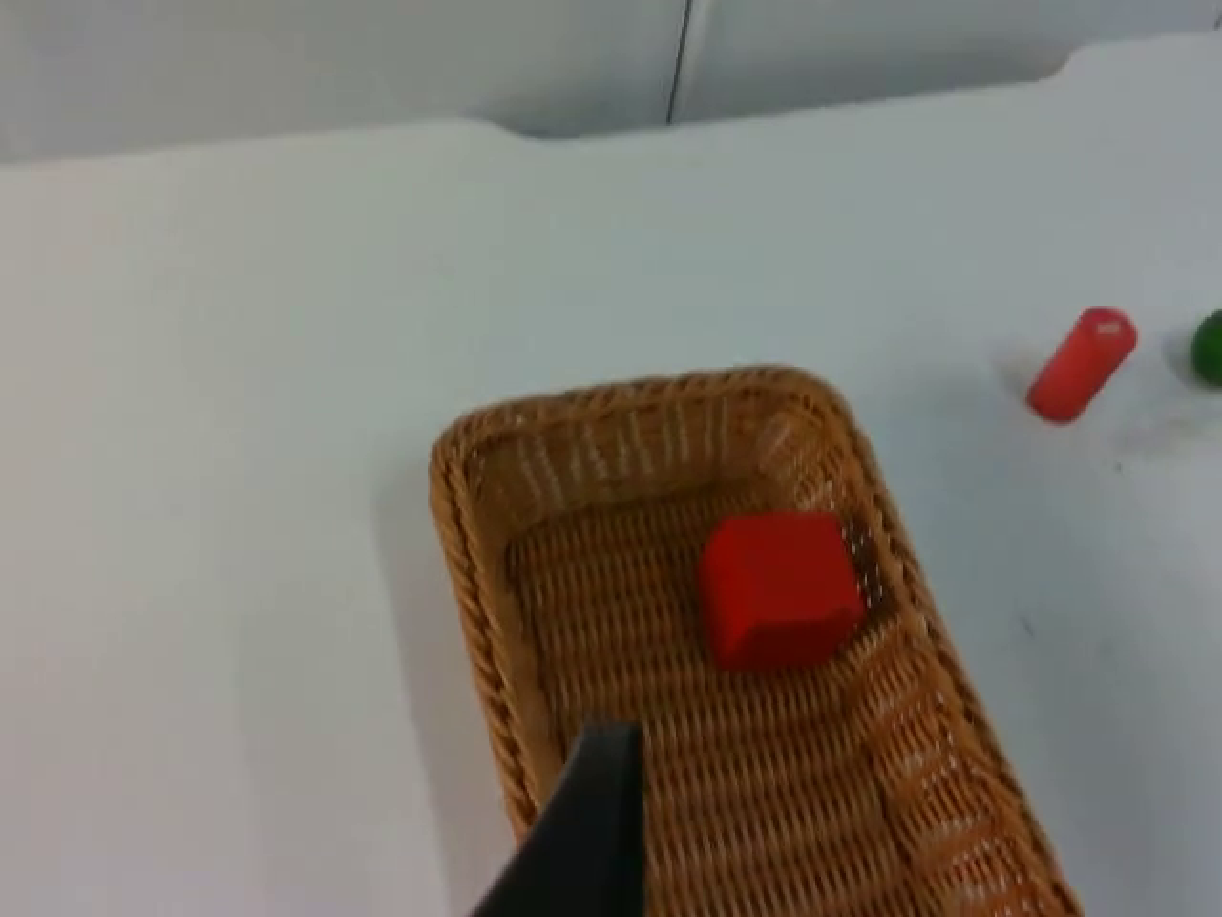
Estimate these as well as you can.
1. For the longest reach from an image edge to the basket at (x=846, y=784), should the arm enter from the right or left edge?
left
2. Measuring x from the photo's centre, increasing to the left, is the basket at (x=846, y=784)'s horizontal error negative or positive?
negative
